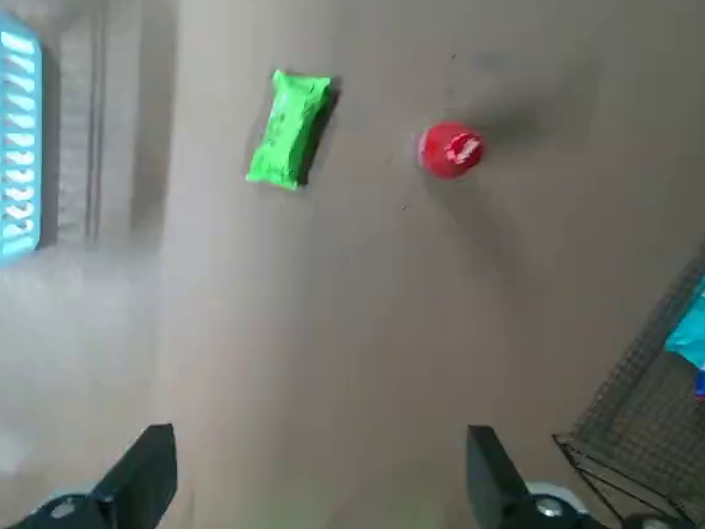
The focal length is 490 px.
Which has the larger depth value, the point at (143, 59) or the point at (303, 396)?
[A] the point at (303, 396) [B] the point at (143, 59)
A
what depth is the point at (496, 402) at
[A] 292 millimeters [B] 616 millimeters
B
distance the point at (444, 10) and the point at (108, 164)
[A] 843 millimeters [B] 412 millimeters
B
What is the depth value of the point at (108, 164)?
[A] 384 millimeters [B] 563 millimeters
B
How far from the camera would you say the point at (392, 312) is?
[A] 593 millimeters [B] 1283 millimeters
A
